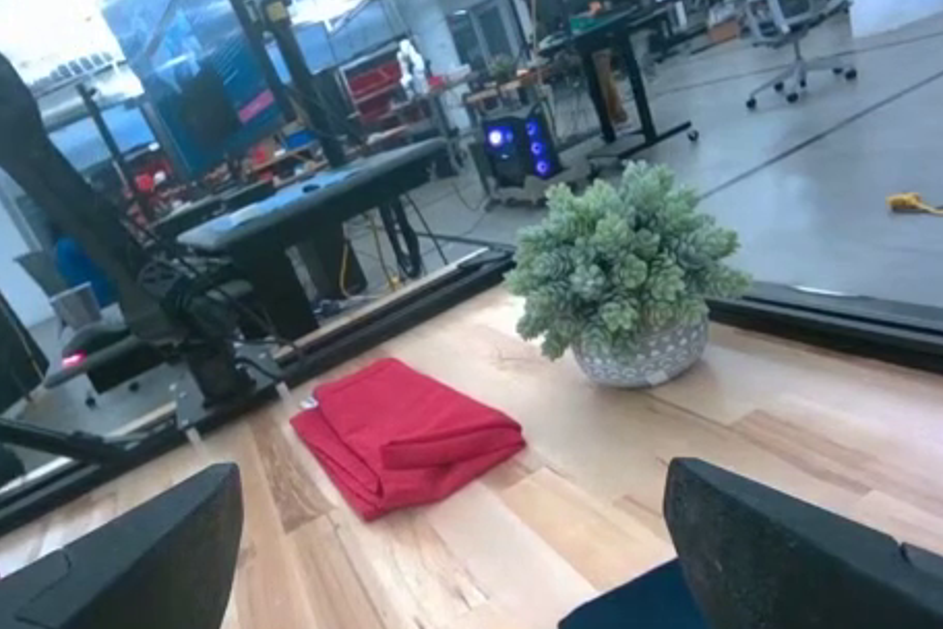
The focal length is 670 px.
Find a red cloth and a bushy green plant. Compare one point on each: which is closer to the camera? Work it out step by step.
Red cloth: at (404, 439), depth: about 46.8 cm
Bushy green plant: at (617, 276), depth: about 40.1 cm
Compare the depths: 40.1 < 46.8
Closer: bushy green plant
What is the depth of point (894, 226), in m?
2.36
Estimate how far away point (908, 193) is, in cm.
254.4
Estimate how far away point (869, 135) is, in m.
3.27
